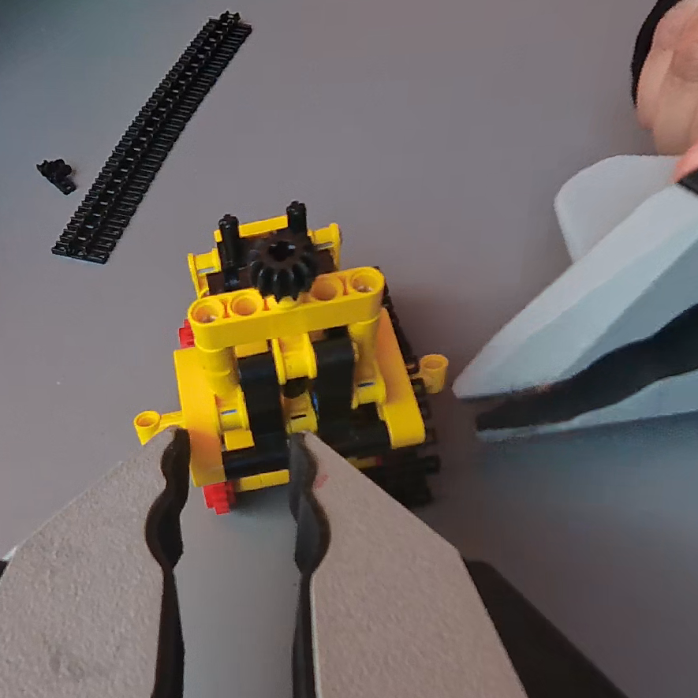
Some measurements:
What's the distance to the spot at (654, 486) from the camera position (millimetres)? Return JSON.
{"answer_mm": 194}

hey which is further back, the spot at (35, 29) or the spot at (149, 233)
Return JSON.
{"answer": "spot at (35, 29)"}

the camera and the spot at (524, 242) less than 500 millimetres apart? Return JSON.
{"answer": true}

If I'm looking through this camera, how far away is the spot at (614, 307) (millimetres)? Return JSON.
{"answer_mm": 164}

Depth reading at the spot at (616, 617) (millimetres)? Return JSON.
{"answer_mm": 168}

